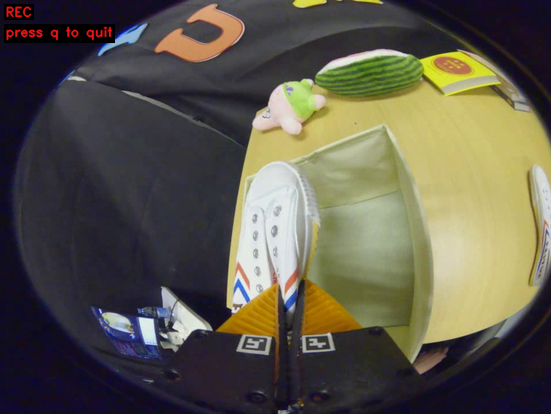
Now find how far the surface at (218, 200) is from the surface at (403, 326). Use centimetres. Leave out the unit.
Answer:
93.5
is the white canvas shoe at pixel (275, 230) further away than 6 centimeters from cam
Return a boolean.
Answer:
true
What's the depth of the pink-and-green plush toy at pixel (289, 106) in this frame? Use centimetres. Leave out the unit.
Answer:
41.3
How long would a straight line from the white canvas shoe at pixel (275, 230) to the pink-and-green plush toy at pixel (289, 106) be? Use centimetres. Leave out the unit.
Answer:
42.0
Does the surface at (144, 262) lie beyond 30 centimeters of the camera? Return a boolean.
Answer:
true
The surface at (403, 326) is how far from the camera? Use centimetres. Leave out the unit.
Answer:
17.3
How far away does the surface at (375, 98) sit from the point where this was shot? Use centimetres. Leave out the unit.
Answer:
34.9
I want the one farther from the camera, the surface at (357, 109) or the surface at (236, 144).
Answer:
surface at (236, 144)
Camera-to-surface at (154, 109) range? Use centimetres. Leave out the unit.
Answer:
57.1
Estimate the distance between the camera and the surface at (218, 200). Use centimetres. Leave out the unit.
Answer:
92.7
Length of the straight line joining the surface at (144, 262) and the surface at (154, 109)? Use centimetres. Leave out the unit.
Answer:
84.0
